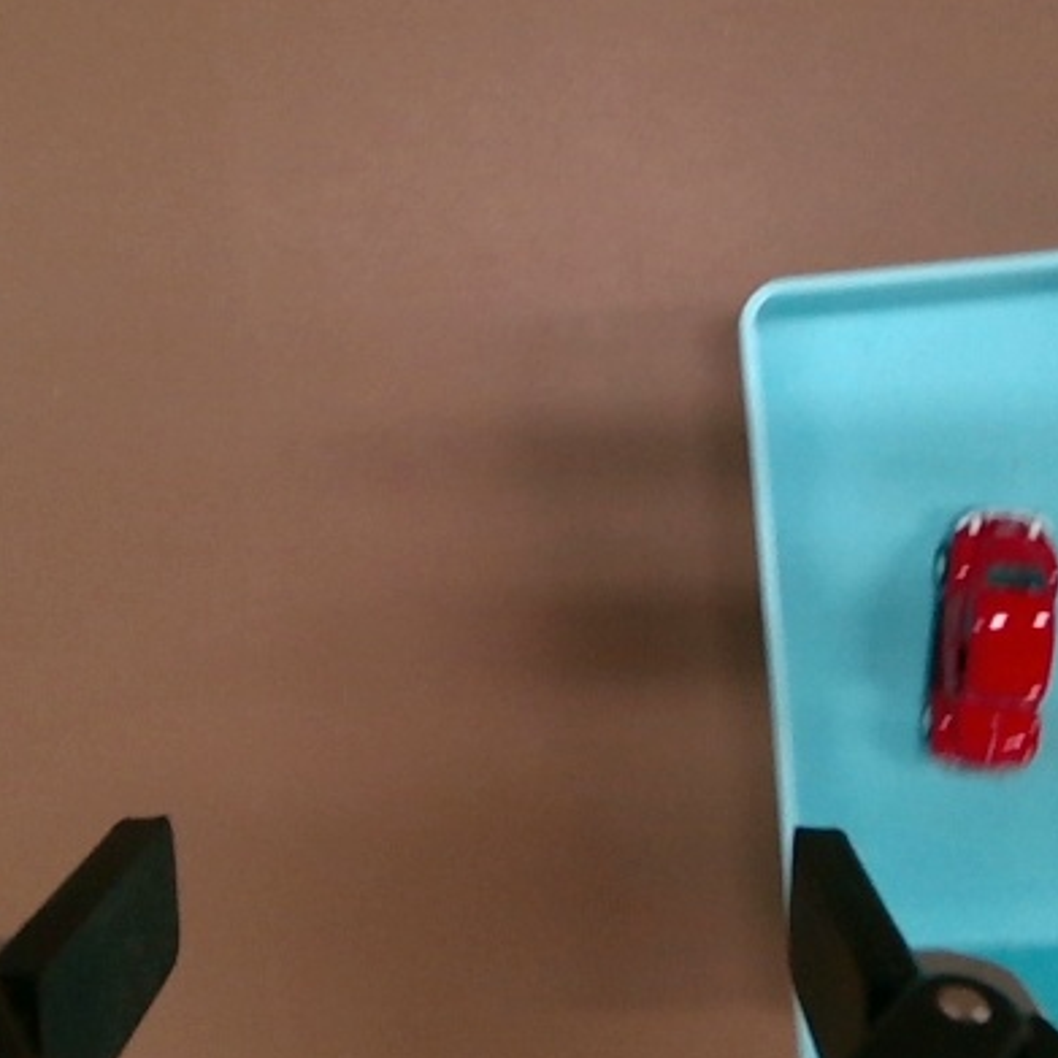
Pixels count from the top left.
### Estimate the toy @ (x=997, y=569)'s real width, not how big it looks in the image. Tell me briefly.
46 millimeters wide.

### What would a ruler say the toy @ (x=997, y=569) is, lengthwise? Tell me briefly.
Estimated 107 millimeters.

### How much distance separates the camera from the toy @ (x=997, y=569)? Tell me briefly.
423 millimeters from the camera.

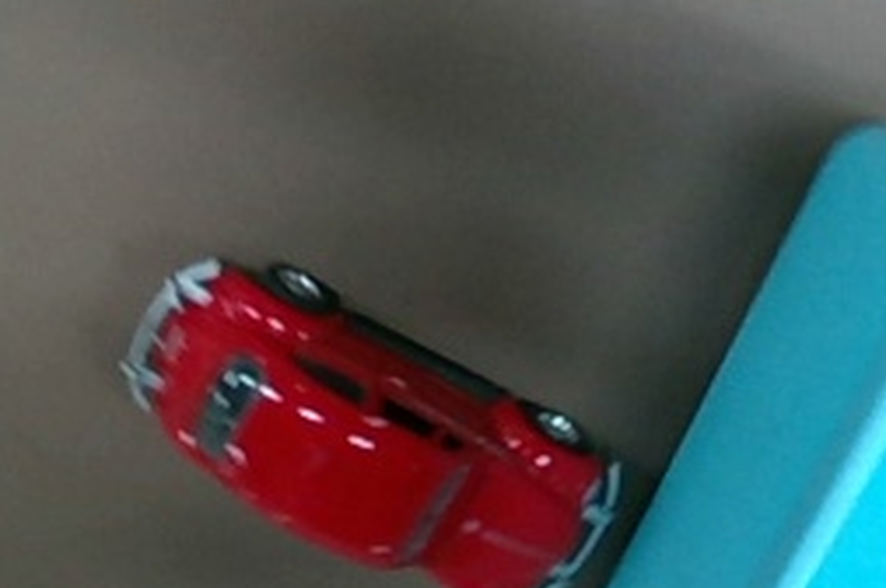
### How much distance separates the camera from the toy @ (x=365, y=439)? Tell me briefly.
291 millimeters from the camera.

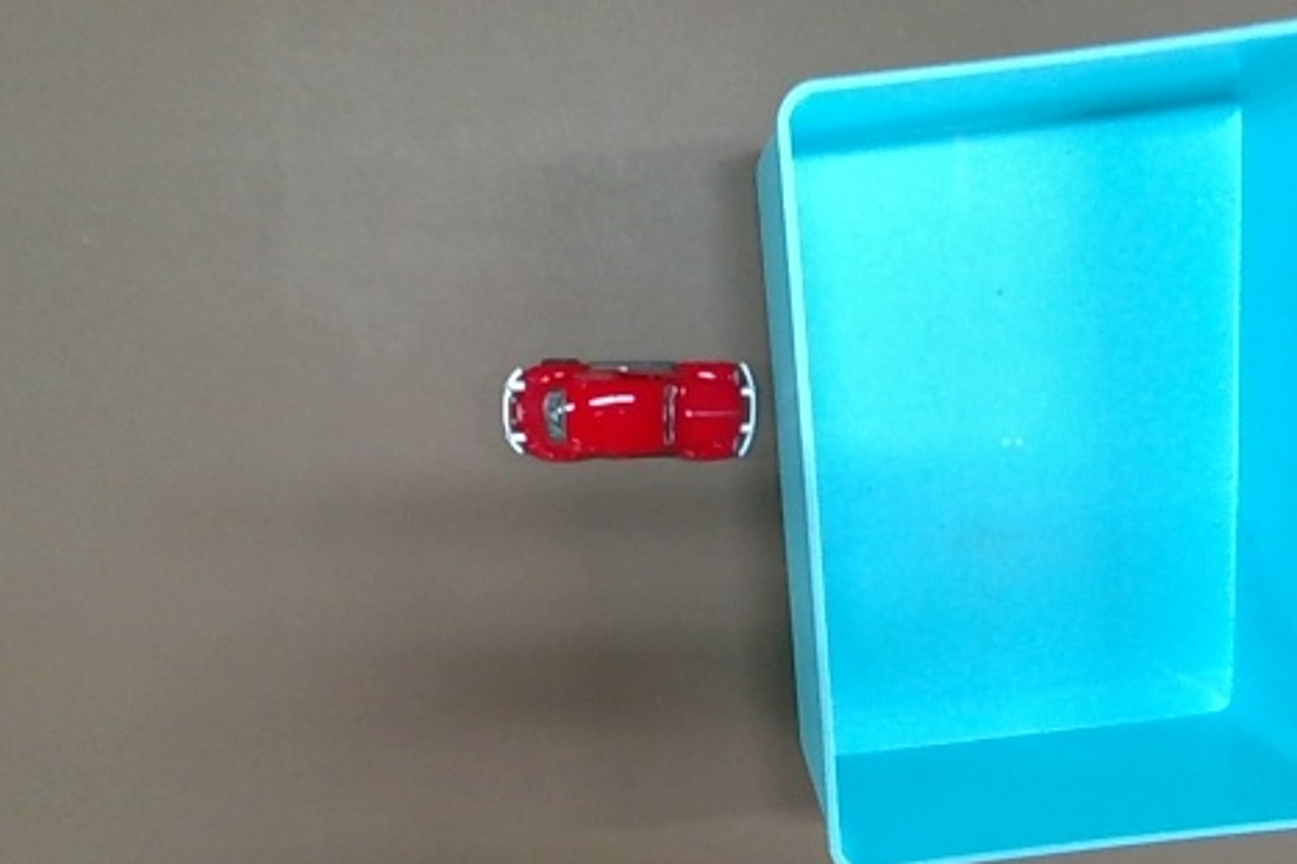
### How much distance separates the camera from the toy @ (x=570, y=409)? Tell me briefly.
482 millimeters from the camera.

